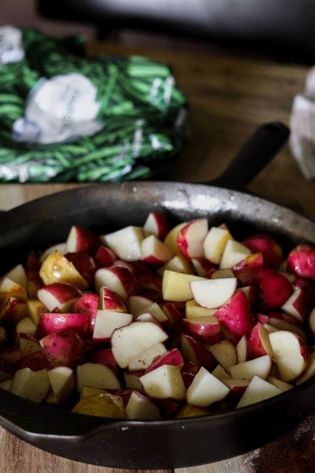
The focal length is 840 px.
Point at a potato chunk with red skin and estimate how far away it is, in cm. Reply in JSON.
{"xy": [236, 316], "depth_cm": 67.7}
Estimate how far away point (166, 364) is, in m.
0.62
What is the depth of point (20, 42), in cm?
109.0
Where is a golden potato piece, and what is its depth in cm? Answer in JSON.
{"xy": [101, 406], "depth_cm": 59.5}
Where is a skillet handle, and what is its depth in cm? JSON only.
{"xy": [253, 156], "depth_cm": 81.0}
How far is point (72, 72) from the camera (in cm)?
104.9
